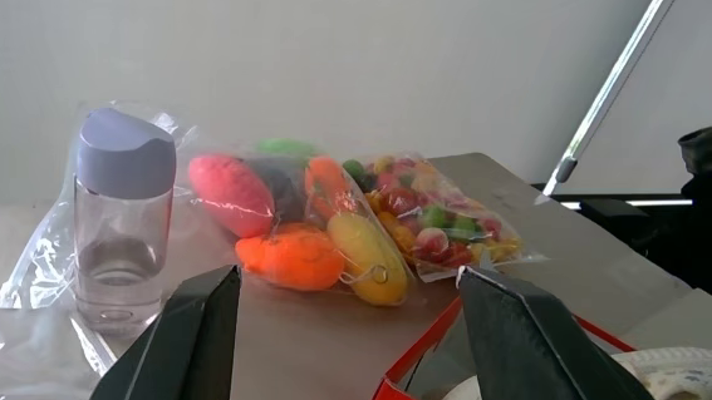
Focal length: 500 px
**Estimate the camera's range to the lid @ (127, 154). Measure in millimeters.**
294

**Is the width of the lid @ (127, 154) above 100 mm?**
No

